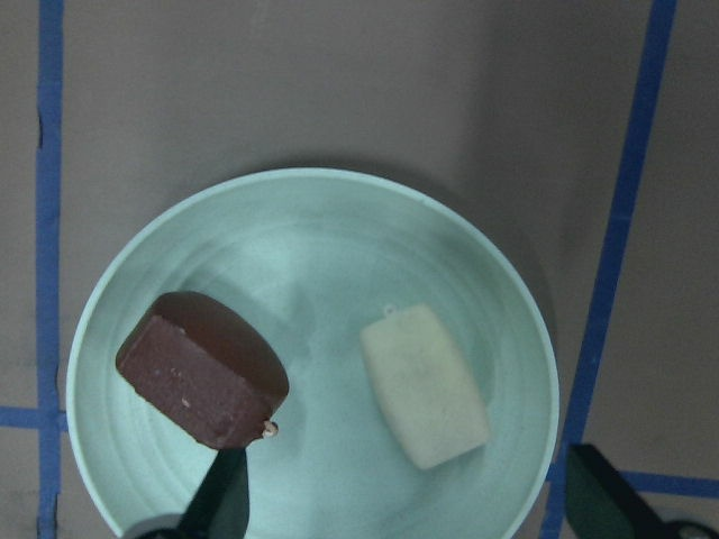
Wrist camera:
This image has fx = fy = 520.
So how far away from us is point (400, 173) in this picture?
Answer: ~8.6 inches
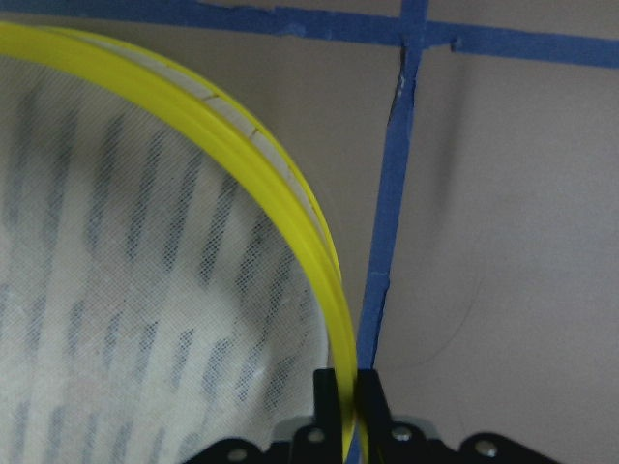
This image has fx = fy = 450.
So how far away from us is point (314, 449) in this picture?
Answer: ~4.2 inches
